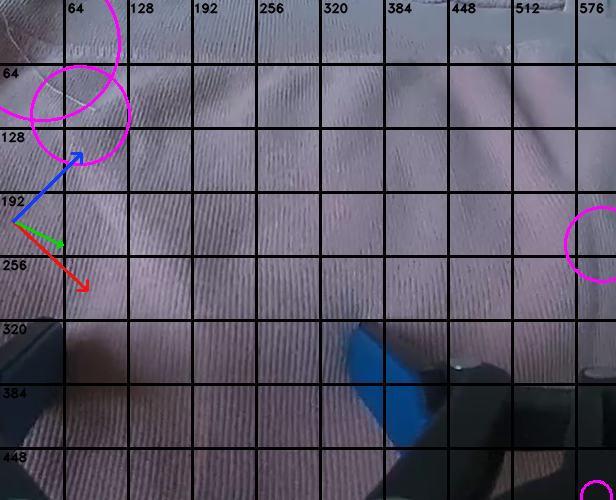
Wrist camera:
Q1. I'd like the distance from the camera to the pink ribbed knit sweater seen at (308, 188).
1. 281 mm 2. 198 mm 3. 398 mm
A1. 2

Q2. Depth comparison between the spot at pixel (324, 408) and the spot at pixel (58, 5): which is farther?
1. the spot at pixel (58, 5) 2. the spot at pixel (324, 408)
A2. 1

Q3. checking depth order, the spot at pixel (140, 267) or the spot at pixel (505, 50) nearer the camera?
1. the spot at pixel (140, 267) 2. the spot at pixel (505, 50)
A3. 1

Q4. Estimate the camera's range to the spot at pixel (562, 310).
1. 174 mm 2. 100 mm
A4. 1

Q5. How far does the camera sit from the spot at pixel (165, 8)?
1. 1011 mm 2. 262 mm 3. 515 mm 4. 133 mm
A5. 2

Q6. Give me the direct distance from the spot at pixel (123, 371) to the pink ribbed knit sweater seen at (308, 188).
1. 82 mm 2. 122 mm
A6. 1

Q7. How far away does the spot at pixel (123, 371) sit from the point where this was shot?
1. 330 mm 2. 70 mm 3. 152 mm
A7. 3

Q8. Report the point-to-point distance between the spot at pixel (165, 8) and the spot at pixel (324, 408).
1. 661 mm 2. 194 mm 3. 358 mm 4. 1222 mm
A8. 2

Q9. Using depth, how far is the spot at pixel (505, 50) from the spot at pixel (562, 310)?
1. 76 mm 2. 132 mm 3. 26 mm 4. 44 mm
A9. 2

